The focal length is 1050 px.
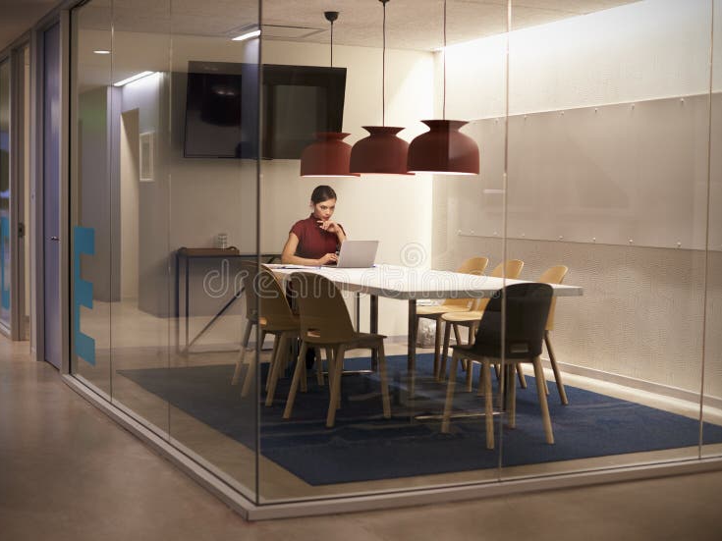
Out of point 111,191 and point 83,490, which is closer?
point 83,490

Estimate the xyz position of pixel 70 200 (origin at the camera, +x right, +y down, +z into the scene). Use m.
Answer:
(-2.18, -0.52, 7.86)

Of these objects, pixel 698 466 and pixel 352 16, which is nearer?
pixel 352 16

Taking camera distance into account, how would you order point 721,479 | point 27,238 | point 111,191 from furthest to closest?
1. point 27,238
2. point 111,191
3. point 721,479

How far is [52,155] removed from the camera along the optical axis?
8.42 metres

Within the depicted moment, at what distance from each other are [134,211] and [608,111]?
286 cm

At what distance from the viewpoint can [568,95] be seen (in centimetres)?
489

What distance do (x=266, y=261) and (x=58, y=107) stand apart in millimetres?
4229

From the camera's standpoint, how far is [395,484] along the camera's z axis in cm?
479

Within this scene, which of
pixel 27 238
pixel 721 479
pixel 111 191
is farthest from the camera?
pixel 27 238

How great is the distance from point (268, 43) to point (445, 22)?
0.81 metres

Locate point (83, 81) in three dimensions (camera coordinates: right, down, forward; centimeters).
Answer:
(-197, -134, 744)

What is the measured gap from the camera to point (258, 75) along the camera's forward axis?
4547 millimetres

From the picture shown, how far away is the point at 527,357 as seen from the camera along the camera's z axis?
499cm

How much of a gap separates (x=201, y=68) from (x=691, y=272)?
106 inches

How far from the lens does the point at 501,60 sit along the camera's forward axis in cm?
487

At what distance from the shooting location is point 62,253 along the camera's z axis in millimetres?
7894

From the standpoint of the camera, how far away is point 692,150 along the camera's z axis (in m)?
5.40

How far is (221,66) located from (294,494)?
6.54 feet

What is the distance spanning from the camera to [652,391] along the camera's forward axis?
17.0 feet

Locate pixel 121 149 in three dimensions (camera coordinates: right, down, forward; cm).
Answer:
(-149, -75, 653)

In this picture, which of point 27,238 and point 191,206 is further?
point 27,238

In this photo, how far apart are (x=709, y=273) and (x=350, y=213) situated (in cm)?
213
